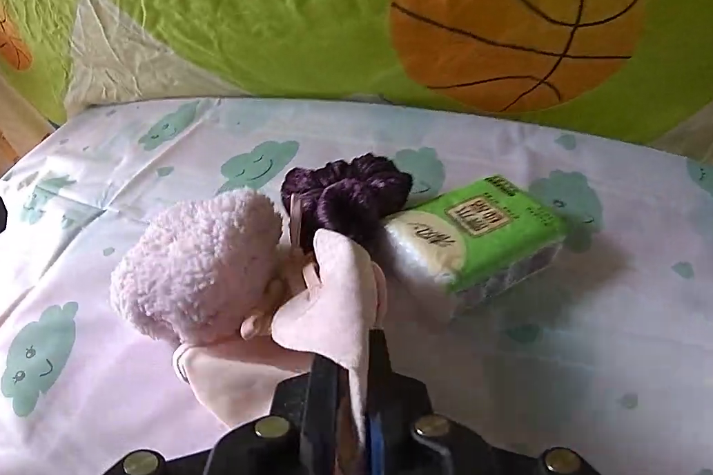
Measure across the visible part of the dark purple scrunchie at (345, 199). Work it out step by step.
Actual size ≈ 4.7 cm
Edge pixels: (302, 213), (409, 192)
Size in pixels = √((409 − 302)² + (213 − 192)²) = 109 px
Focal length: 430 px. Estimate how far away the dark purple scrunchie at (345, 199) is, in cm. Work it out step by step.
Depth = focal length × actual size / size in pixels = 430 × 4.7 / 109 = 18.5 cm
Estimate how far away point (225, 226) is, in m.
0.150
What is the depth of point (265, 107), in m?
0.322
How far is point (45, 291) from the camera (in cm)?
20.2
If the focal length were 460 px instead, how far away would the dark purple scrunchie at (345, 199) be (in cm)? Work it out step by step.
Depth = focal length × actual size / size in pixels = 460 × 4.7 / 109 = 19.8 cm
